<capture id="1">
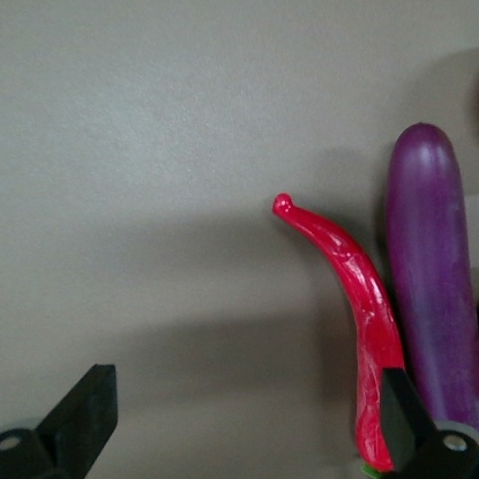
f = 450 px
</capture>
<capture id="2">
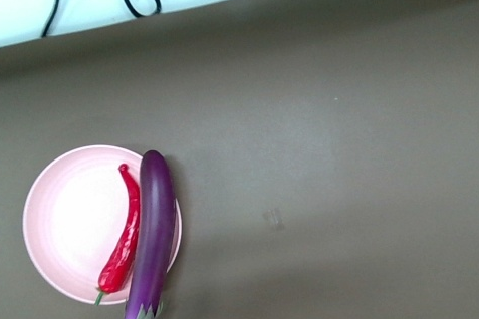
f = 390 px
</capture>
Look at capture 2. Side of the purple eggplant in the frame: left.
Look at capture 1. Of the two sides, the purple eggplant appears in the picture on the right.
